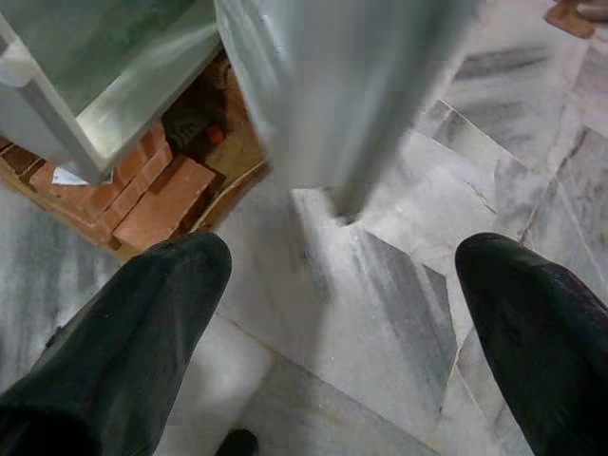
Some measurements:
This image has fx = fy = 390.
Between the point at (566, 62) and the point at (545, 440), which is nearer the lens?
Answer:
the point at (545, 440)
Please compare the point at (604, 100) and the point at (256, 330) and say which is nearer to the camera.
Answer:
the point at (256, 330)
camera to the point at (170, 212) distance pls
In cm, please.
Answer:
69.7 centimeters
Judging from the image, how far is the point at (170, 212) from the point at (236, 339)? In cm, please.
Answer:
26.1 centimeters
